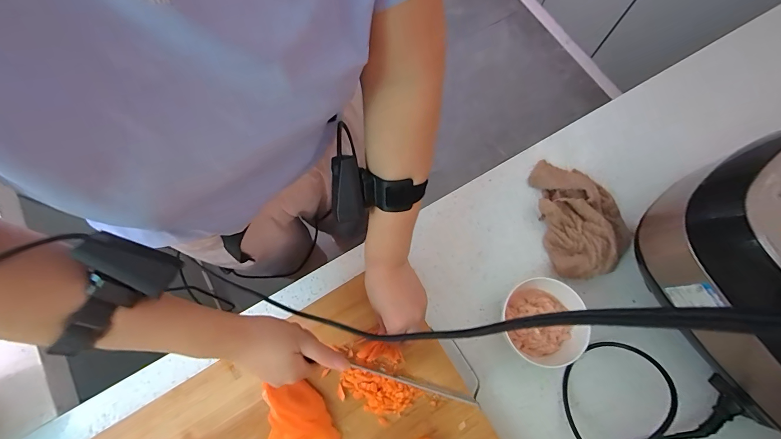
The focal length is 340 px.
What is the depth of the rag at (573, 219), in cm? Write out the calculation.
Endpoints: (542, 159), (592, 277)
Real span ≈ 20.7 cm
Span in pixels = √((592 - 542)² + (277 - 159)²) = 128 px
Depth = focal length × real span / span in pixels = 340 × 20.7 / 128 = 55.0 cm
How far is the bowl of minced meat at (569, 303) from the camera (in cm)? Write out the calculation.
Endpoints: (546, 277), (546, 368)
Real span ≈ 13.0 cm
Span in pixels = 368 - 277 = 91 px
Depth = focal length × real span / span in pixels = 340 × 13.0 / 91 = 48.6 cm
